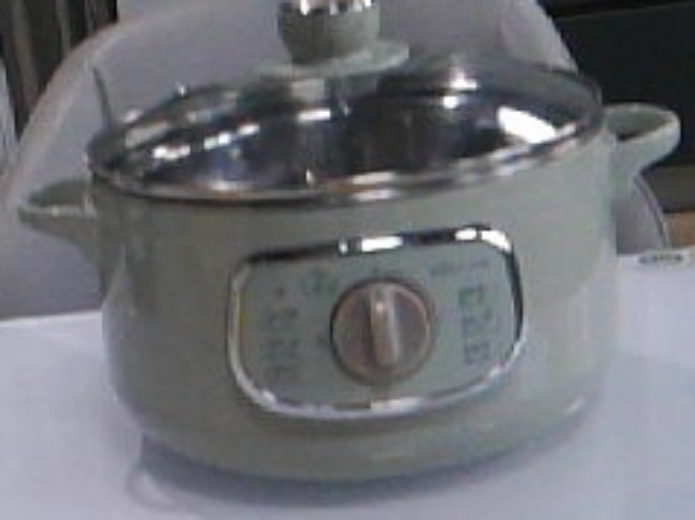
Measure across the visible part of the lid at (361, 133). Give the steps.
Real span ~ 22.9 cm
Edges: (92, 168), (599, 103)
Span in pixels = sqrt((599 - 92)**2 + (168 - 103)**2) = 511 px
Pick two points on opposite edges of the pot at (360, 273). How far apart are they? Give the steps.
Real span ~ 17.9 cm
Edges: (337, 79), (389, 473)
Span in pixels = sqrt((389 - 337)**2 + (473 - 79)**2) = 397 px
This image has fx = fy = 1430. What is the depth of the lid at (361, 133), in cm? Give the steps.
Distance from the camera = focal length * real span / span in pixels = 1430 * 22.9 / 511 = 64.1 cm
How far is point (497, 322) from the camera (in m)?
0.587
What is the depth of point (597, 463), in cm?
63.8
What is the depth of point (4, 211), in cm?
100.7
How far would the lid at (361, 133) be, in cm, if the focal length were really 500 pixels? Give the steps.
Distance from the camera = focal length * real span / span in pixels = 500 * 22.9 / 511 = 22.4 cm
